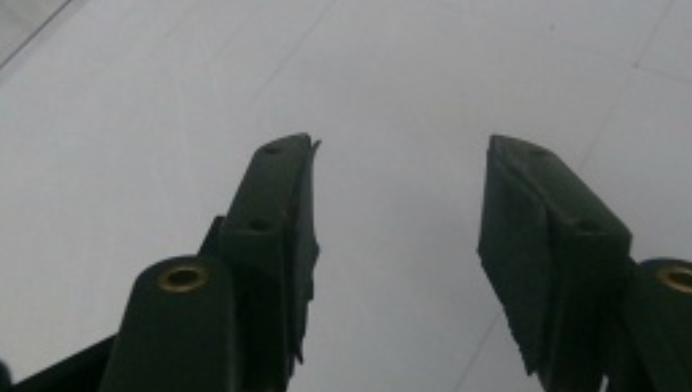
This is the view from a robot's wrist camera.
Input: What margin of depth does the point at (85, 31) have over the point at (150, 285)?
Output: Approximately 20.3 cm.
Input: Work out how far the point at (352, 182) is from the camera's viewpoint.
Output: Approximately 20.2 cm.
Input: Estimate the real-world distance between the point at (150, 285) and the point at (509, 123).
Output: Approximately 15.5 cm.
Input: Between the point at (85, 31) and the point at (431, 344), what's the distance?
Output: Approximately 21.7 cm.
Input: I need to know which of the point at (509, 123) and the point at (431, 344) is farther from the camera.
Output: The point at (509, 123).
